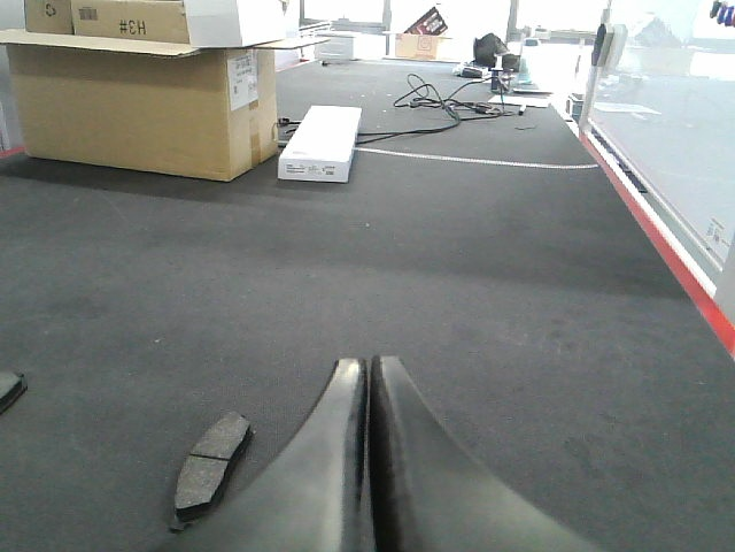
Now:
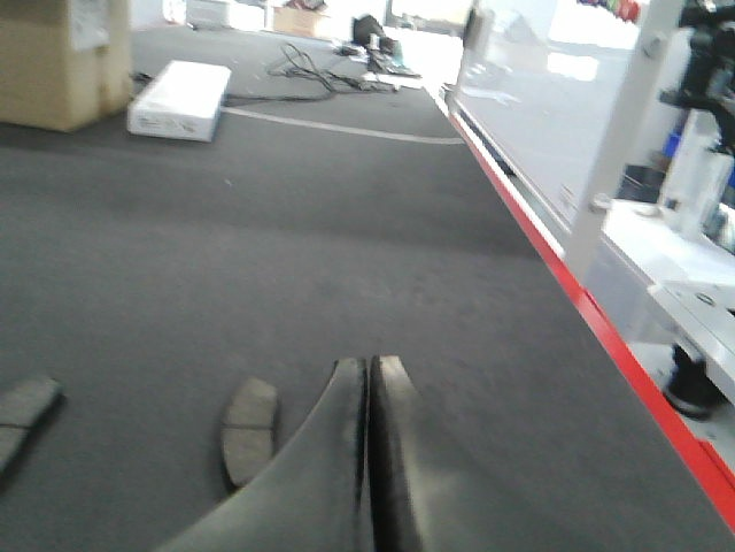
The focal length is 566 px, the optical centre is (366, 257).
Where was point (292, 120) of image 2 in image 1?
[421, 154]
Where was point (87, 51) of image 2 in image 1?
[242, 107]
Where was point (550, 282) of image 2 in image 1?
[701, 326]
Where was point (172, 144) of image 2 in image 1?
[315, 187]
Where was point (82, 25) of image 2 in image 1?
[237, 86]
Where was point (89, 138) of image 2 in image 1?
[245, 186]
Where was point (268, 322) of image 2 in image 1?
[413, 367]
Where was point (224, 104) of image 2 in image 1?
[357, 142]
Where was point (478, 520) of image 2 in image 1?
on the gripper
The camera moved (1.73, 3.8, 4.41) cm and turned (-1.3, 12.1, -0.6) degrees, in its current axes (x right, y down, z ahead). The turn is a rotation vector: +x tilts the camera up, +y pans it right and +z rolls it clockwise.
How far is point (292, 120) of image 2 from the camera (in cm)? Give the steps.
Match in image 1: (421, 154)
Lens distortion: small
With the camera's turn undone = (421, 154) rotated by (1.3, -12.1, 0.6) degrees = (302, 140)
Disparity in y = 140 − 120 = 20 px
Pixels from centre = 140 − 257 = -117 px
Depth = (focal length × move down − pixels from centre × move ahead) ÷ disparity = (566 × 3.8 − (-117) × 4.41) ÷ 20 = (2150.8 − (-515.97)) ÷ 20 = 2666.77 ÷ 20 = 133.3 cm
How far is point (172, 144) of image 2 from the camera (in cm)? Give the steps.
Match in image 1: (315, 187)
Lens distortion: small
With the camera's turn undone = (315, 187) rotated by (1.3, -12.1, 0.6) degrees = (191, 169)
Disparity in y = 169 − 144 = 25 px
Pixels from centre = 169 − 257 = -88 px
Depth = (focal length × move down − pixels from centre × move ahead) ÷ disparity = (566 × 3.8 − (-88) × 4.41) ÷ 25 = (2150.8 − (-388.08)) ÷ 25 = 2538.88 ÷ 25 = 101.6 cm
